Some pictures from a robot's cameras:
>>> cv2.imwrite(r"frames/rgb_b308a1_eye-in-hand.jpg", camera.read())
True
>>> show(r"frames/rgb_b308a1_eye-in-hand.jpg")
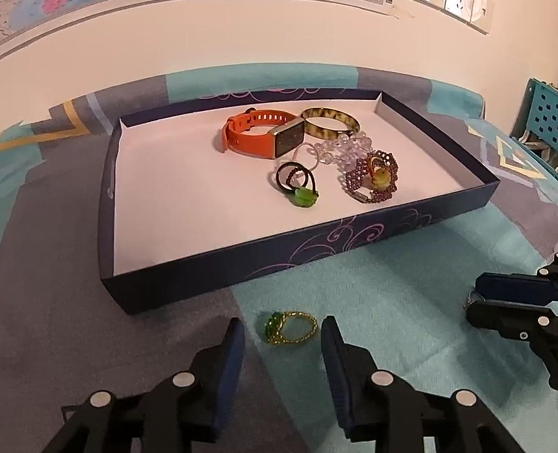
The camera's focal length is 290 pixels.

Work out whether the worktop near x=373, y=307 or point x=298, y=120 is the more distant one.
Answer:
point x=298, y=120
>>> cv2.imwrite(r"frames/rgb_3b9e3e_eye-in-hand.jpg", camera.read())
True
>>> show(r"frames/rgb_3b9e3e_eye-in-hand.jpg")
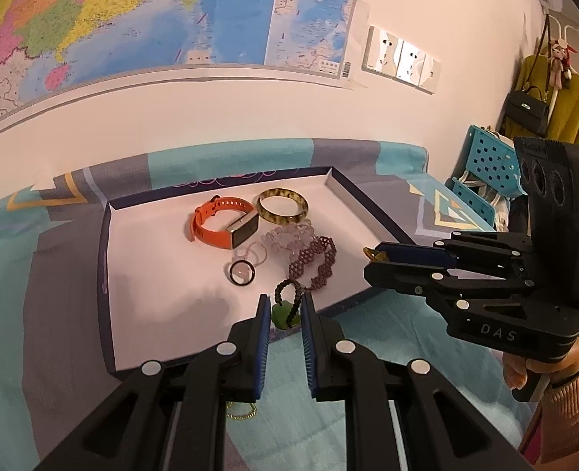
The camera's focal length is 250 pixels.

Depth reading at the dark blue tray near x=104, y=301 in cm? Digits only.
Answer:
14.1
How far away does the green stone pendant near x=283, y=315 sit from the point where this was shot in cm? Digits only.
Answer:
12.5
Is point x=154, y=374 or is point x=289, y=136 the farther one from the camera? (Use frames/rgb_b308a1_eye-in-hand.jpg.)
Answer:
point x=289, y=136
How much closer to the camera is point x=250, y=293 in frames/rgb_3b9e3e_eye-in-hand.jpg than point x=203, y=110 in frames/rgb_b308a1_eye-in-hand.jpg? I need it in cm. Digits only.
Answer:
4.7
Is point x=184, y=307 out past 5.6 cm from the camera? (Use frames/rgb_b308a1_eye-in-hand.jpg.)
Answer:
Yes
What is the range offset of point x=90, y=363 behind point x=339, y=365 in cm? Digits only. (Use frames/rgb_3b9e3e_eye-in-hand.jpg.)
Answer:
5.0
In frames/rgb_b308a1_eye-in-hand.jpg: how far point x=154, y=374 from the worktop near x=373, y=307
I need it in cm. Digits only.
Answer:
11.3
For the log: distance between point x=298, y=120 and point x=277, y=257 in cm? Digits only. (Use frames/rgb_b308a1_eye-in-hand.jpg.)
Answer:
13.6
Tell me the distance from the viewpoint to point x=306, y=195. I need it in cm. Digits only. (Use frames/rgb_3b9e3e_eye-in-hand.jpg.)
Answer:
32.5
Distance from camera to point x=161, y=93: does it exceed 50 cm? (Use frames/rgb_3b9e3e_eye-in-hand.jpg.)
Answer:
No
